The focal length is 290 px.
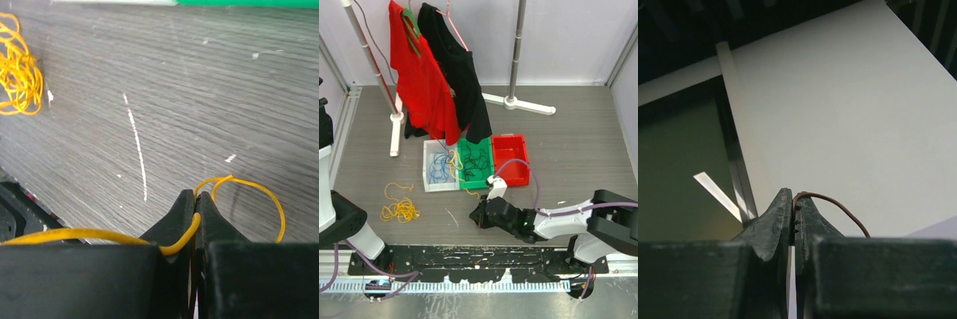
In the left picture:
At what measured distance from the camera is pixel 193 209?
11.4 centimetres

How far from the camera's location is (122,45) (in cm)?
21.7

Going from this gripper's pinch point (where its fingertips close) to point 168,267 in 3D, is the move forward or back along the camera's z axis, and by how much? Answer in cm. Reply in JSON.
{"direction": "back", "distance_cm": 10.6}

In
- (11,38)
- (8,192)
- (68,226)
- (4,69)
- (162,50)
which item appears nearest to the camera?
(162,50)

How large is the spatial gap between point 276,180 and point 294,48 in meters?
0.07

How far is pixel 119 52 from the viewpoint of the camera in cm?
21.9

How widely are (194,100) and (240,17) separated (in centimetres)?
5.3

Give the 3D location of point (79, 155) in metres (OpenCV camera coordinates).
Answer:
(-0.066, -0.004, 0.254)

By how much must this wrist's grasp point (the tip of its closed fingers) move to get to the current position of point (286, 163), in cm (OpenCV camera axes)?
(4.8, -1.8, -0.7)

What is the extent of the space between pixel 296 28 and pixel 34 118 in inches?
9.86

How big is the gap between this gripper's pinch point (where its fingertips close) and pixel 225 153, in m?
0.04

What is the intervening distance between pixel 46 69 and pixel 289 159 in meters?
0.24

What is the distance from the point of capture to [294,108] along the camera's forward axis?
0.14 metres

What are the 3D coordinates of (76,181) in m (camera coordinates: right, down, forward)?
(-0.069, 0.019, 0.257)

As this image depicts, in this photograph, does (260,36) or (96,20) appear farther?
(96,20)

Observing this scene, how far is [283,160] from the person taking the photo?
0.14 m

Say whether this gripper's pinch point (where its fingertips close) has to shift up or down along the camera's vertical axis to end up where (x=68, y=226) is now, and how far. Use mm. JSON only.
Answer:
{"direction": "down", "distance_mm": 40}

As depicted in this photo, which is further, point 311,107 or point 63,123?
point 63,123

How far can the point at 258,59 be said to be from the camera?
15.0cm

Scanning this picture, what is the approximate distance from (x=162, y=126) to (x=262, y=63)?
0.249 ft

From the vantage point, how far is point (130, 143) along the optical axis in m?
0.21

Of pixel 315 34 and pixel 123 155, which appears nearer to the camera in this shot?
pixel 315 34

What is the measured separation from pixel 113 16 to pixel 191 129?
0.11 meters

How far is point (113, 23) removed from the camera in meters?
0.22

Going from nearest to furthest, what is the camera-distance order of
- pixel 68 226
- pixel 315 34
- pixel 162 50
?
pixel 315 34, pixel 162 50, pixel 68 226

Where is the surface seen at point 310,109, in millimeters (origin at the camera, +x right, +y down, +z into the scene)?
(74, -25, 133)

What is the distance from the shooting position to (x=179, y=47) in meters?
0.18
